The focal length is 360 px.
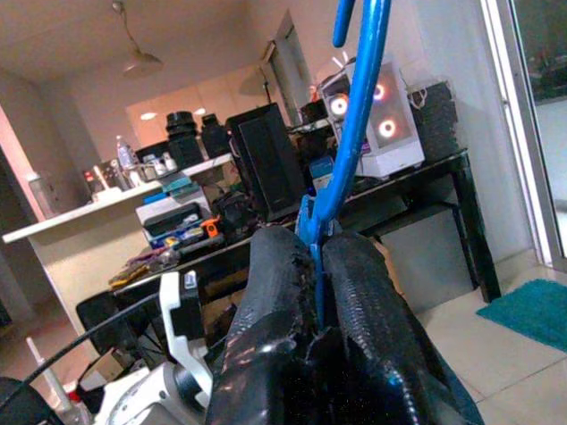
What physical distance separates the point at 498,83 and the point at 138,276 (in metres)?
1.68

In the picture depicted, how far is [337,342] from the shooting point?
0.206ft

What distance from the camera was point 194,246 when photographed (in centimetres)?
135.1

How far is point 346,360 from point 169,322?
22.6 cm

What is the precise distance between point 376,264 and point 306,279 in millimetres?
14

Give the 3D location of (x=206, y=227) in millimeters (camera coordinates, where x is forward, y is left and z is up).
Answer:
(1415, 304, -57)

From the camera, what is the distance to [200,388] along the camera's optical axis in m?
0.27

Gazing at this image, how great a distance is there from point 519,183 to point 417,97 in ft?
2.18

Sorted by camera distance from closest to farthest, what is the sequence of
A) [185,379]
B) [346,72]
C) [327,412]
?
[327,412], [185,379], [346,72]

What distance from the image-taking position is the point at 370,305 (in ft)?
0.21

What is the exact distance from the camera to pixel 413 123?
4.518ft

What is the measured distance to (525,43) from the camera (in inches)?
54.26

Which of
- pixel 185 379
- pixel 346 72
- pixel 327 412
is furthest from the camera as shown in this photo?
pixel 346 72

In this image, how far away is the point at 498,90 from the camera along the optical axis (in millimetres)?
1536

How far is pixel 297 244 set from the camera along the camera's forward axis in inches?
3.24

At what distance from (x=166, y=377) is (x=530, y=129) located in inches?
66.57

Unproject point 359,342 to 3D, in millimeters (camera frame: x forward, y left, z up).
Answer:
(60, -13, -22)

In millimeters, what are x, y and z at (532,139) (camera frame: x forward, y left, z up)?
(1473, -1025, 300)

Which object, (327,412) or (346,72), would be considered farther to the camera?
(346,72)

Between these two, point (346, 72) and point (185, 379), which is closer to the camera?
point (185, 379)

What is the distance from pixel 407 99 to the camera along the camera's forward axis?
135.7 cm
